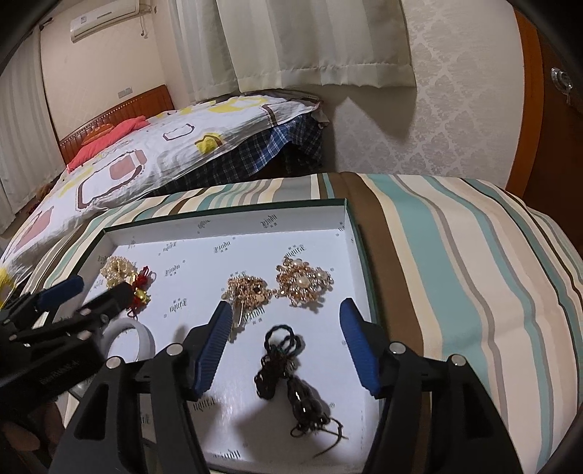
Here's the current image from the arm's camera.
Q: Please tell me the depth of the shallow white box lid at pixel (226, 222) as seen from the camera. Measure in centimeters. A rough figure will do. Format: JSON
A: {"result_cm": 23}
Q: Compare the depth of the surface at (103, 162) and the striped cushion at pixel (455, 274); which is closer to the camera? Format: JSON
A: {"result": "striped cushion at pixel (455, 274)"}
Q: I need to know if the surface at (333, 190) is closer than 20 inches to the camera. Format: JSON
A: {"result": true}
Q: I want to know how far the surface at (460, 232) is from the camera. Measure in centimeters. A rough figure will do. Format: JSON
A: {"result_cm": 18}
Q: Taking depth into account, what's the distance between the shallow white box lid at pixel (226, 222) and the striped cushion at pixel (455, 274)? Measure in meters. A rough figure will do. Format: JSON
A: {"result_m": 0.23}
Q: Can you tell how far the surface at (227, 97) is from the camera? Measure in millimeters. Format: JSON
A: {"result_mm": 1027}
